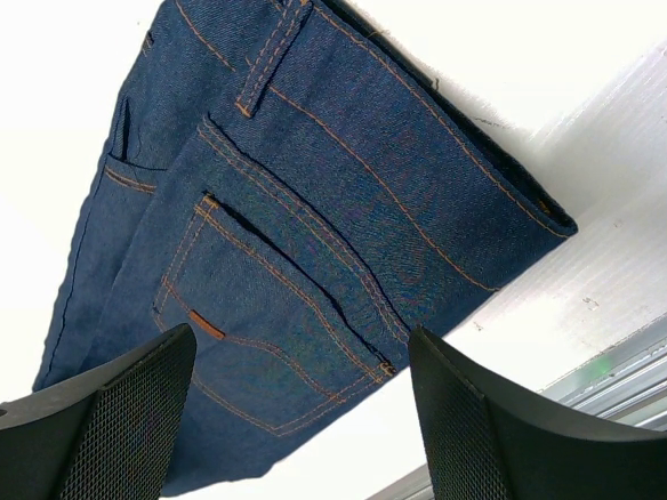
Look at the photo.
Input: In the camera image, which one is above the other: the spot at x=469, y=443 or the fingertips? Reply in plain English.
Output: The fingertips appear above the spot at x=469, y=443 in the camera image.
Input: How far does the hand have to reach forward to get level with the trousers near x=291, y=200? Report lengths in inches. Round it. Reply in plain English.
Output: The fingertips would come level with the trousers near x=291, y=200 after a forward move of 4 inches.
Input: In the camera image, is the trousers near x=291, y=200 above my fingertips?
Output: Yes.
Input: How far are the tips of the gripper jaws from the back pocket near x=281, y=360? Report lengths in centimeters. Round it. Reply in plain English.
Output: Straight-line range from the fingertips to the back pocket near x=281, y=360: 15 centimeters.
